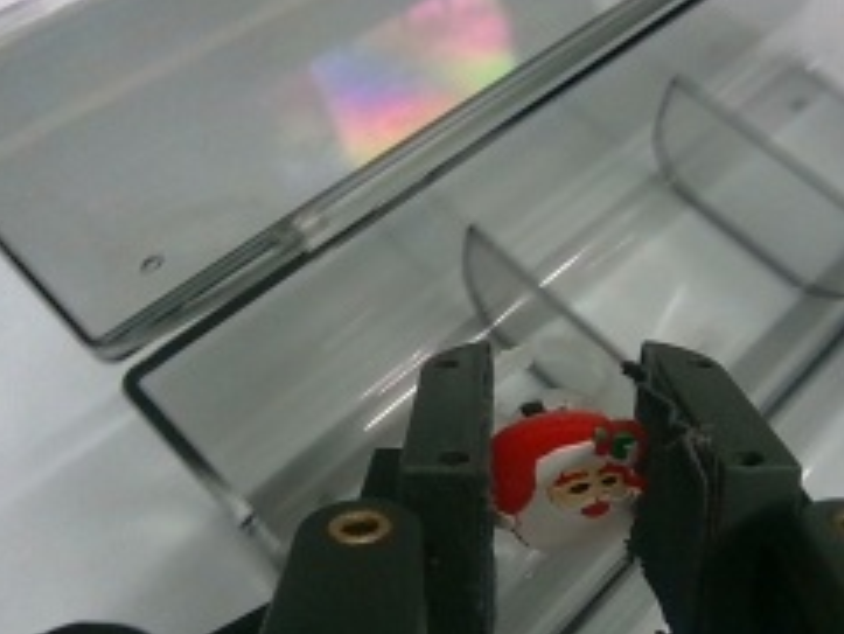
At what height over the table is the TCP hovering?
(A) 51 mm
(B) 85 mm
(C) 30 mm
(C)
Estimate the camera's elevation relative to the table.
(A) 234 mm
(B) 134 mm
(B)
